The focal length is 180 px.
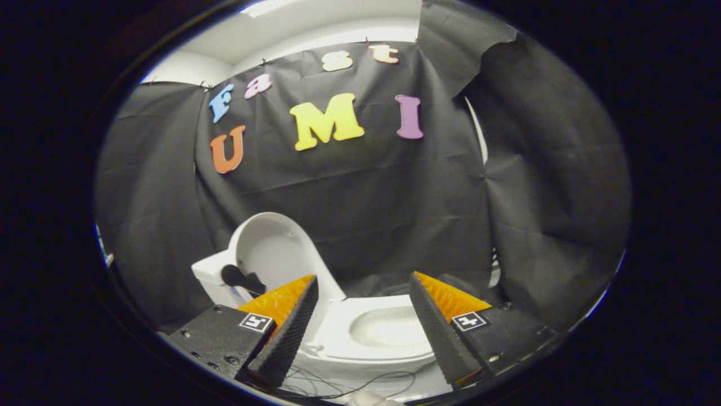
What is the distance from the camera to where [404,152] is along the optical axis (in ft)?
3.381

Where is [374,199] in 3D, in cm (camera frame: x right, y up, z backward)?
(5.5, 4.5, -108.2)

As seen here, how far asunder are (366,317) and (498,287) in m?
0.943

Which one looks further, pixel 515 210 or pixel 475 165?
pixel 475 165

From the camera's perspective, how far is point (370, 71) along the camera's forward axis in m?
0.885

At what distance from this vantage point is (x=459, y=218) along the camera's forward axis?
1.041 metres

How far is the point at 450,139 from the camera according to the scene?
0.954 metres

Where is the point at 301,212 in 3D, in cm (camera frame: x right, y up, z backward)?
(-39.8, -4.9, -107.2)

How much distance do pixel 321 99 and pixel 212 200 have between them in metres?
1.109

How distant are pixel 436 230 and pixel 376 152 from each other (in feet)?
2.239

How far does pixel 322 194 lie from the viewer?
1058 millimetres

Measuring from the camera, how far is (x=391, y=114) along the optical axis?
959 mm

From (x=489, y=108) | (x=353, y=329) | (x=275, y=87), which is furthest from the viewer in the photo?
(x=275, y=87)

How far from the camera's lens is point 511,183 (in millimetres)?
687

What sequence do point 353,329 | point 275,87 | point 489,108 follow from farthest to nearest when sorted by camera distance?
point 275,87
point 489,108
point 353,329

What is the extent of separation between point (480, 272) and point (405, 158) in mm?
995

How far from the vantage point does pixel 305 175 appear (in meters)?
1.026

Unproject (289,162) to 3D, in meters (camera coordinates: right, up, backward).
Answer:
(-0.459, 0.303, -1.004)

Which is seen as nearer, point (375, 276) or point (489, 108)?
point (489, 108)

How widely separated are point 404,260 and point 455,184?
0.667m

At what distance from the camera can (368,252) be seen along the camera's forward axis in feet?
3.805

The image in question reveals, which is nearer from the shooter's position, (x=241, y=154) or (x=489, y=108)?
(x=489, y=108)

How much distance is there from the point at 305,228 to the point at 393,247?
0.590 m
